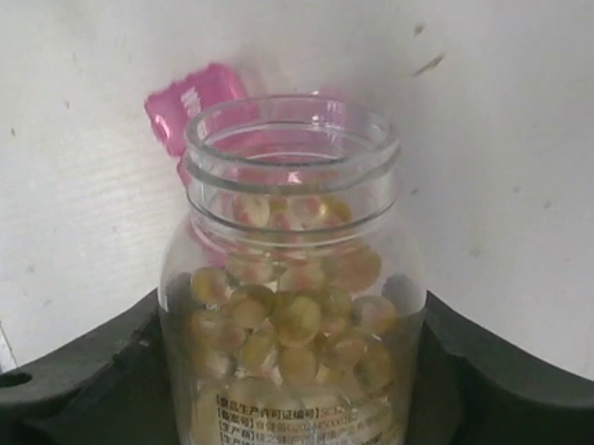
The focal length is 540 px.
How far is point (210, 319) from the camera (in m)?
0.09
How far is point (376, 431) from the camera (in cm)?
9.9
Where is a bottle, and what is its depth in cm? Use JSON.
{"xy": [292, 295], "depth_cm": 8.7}
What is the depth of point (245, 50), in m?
0.24
